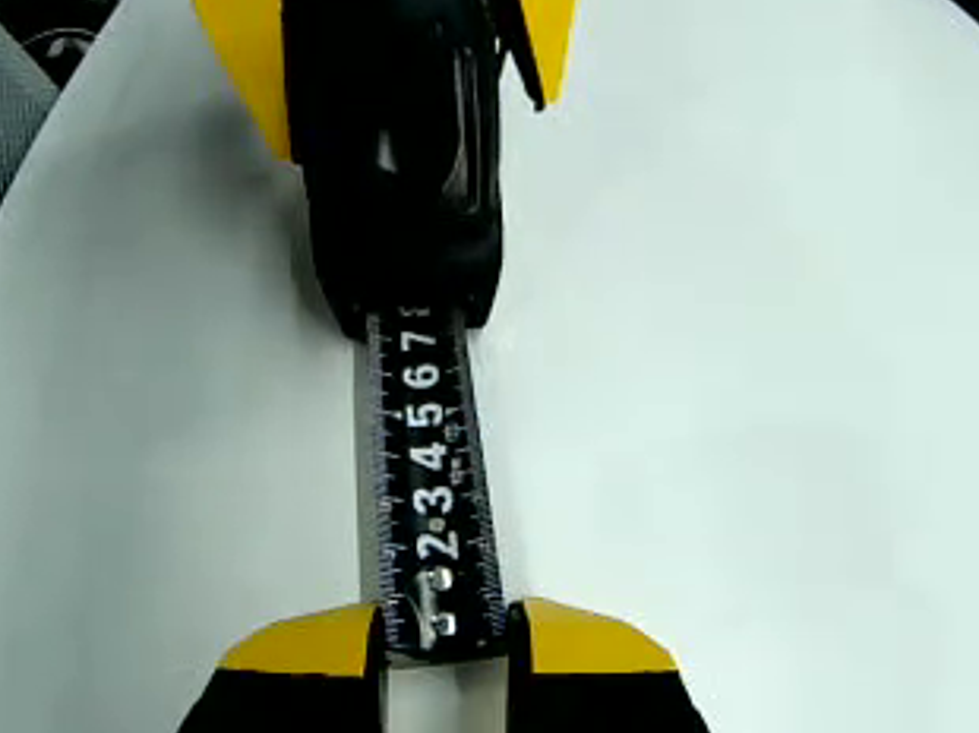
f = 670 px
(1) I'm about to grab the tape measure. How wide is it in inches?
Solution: 0.9 in
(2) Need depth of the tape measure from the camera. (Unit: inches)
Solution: 4.8 in
